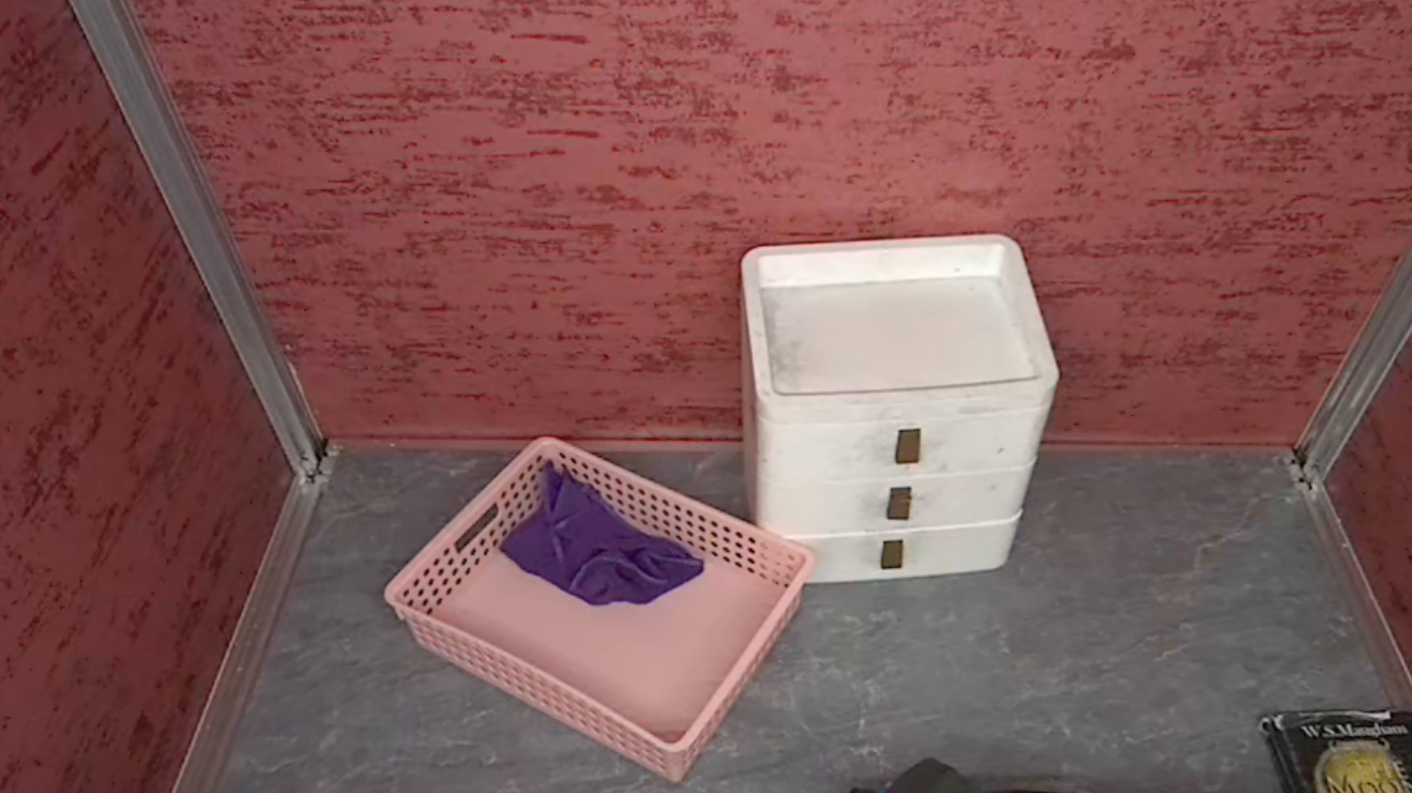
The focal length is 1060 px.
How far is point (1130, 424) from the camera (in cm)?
124.7
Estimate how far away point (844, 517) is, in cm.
104.6
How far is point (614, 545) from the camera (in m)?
1.098
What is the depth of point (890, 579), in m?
1.102
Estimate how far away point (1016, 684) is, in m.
1.045
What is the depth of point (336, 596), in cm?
110.3
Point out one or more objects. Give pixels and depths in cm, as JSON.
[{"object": "purple dishcloth", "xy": [579, 544], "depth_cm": 110.0}, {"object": "pink plastic basket", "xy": [655, 679], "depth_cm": 103.9}, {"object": "white three-drawer organizer", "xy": [890, 457], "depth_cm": 97.7}]
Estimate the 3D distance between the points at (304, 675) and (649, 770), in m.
0.364
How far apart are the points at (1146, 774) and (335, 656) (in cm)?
79.2
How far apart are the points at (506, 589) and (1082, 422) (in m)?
0.686
